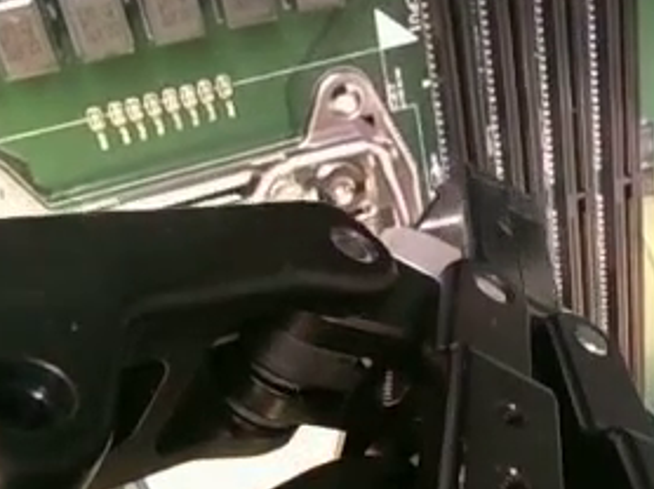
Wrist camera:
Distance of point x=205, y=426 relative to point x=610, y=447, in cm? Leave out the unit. 4
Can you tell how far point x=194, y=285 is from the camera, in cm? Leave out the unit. 9
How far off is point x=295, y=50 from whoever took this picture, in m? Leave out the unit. 0.15
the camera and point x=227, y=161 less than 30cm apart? Yes
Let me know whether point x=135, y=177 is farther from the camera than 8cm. Yes
